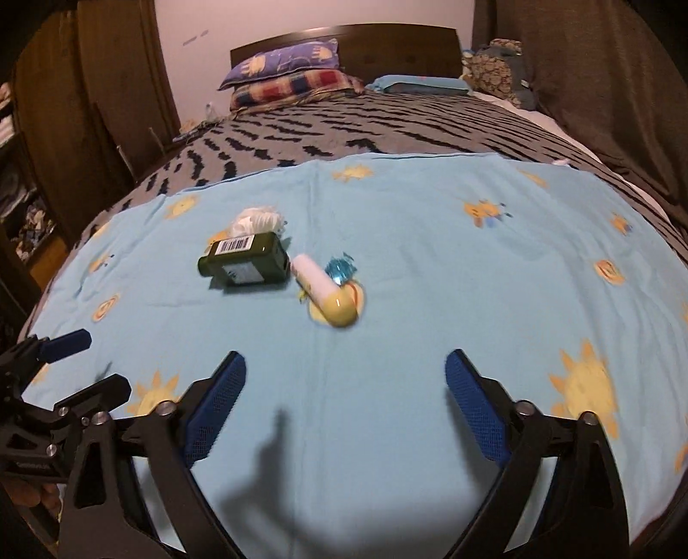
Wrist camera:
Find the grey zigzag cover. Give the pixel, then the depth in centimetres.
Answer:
(387, 125), 55.2 cm
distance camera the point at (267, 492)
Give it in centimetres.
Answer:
10.2
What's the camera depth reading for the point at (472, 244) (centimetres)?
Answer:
21.1
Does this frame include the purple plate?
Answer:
no
